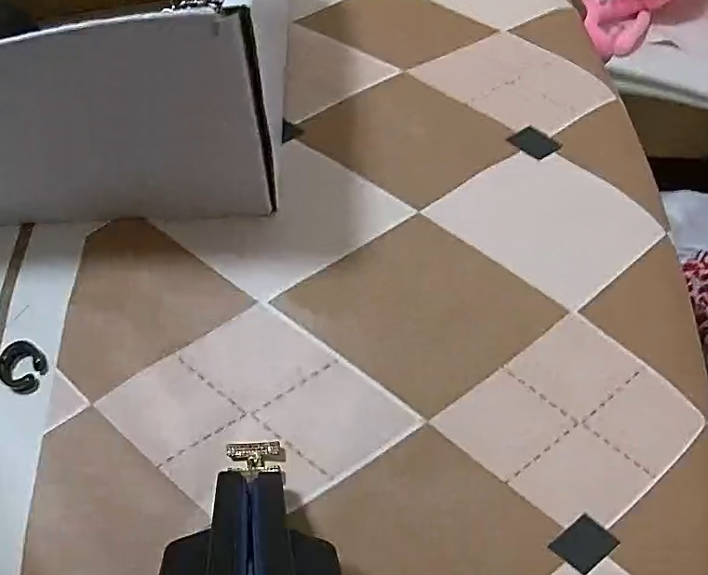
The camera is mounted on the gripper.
Input: point 32,63 or point 220,446 nearer to camera
Output: Point 32,63
Input: So how far away from us is point 50,552 in this picture? Roughly is fine. Write numbers in words.
Output: Eleven centimetres
Input: Say which is nearer to the lens: point 286,138 or point 53,541.
Output: Point 53,541
Input: For this image, is the camera closer to point 499,234 or not, when compared with point 27,126? (yes/no)
Output: No
Input: Let me check the distance from point 220,446 to point 53,541. Roughly is fine. Write numbers in words.
Output: Five centimetres
